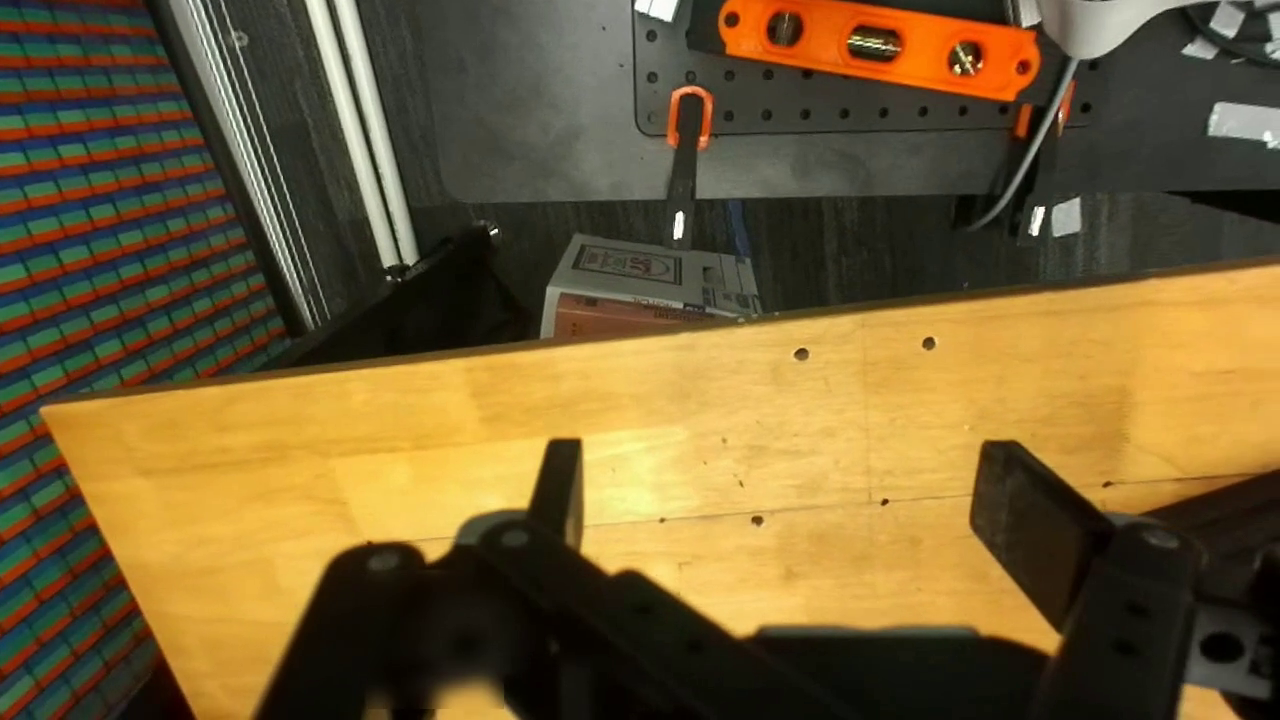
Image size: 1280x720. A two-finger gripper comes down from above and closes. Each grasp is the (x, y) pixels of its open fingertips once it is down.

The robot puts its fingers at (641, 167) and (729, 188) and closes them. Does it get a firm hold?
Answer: Yes

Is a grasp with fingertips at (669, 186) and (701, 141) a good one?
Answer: No

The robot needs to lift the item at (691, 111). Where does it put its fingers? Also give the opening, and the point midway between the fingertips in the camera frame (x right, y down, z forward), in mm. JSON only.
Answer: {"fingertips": [[657, 162], [712, 166]], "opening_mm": 39, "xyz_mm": [29, -141, 518]}

